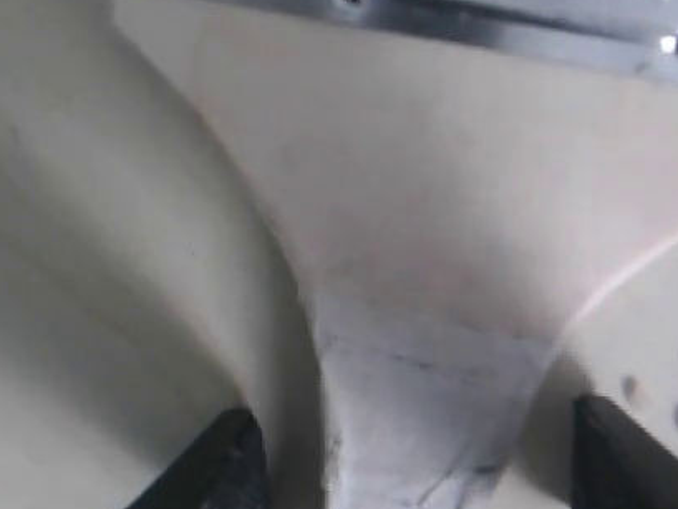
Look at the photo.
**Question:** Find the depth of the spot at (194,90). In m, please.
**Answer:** 0.103 metres.

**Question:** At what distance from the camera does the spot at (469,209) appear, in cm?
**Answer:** 10.4 centimetres.

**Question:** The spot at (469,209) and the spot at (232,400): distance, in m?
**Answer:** 0.048 metres.

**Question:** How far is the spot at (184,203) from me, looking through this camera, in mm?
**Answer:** 118 millimetres.

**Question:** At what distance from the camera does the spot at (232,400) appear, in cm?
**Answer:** 12.5 centimetres.

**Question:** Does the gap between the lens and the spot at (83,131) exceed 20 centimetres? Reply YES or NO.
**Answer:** NO.

